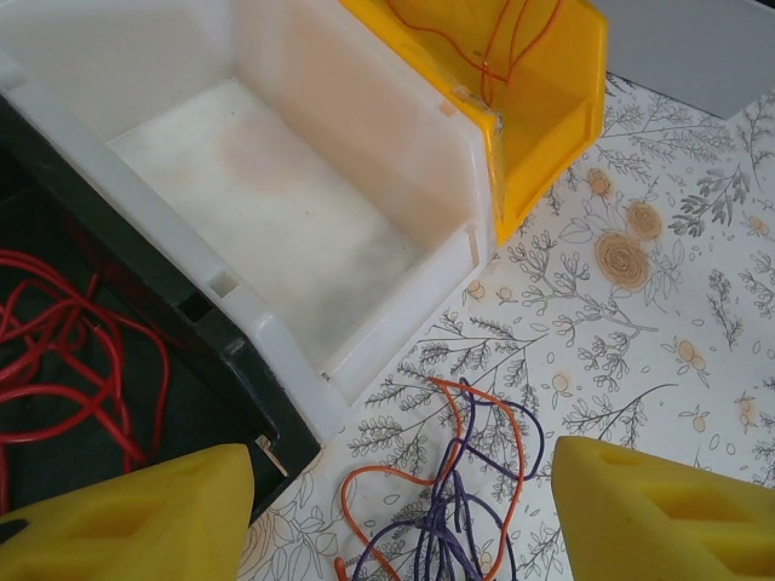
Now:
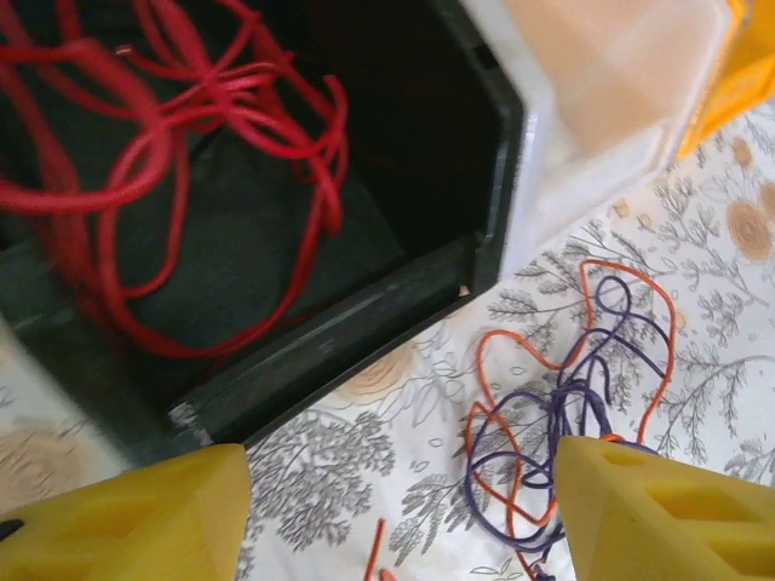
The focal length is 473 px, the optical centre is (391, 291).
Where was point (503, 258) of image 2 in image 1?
[310, 434]
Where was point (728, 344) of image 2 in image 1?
[619, 386]
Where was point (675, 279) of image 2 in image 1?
[549, 340]
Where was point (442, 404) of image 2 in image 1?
[316, 562]
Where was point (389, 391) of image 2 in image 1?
[258, 568]
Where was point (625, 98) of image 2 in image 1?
[432, 206]
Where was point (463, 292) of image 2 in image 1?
[284, 473]
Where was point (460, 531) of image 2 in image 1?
out of view
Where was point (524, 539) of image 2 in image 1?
out of view
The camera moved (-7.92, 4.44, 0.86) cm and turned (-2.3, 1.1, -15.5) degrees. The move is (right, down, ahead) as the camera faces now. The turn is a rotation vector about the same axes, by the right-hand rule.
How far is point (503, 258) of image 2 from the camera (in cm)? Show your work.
In image 1: (310, 434)
Lens distortion: small
Without the rotation = (310, 434) rotated by (2.3, -1.1, 15.5) degrees = (269, 387)
Shift in x = 269 - 503 = -234 px
Pixels from centre = 269 - 391 = -122 px
Depth = (focal length * move right - pixels from centre * move ahead) / shift = (473 * (-7.92) - (-122) * 0.86) / (-234) = (-3746.16 - (-104.92)) / (-234) = -3641.24 / (-234) = 15.6 cm
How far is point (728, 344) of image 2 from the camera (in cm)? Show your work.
In image 1: (619, 386)
Lens distortion: small
Without the rotation = (619, 386) rotated by (2.3, -1.1, 15.5) degrees = (575, 421)
Shift in x = 575 - 728 = -153 px
Pixels from centre = 575 - 391 = 184 px
Depth = (focal length * move right - pixels from centre * move ahead) / shift = (473 * (-7.92) - 184 * 0.86) / (-153) = (-3746.16 - 158.24) / (-153) = -3904.4 / (-153) = 25.5 cm
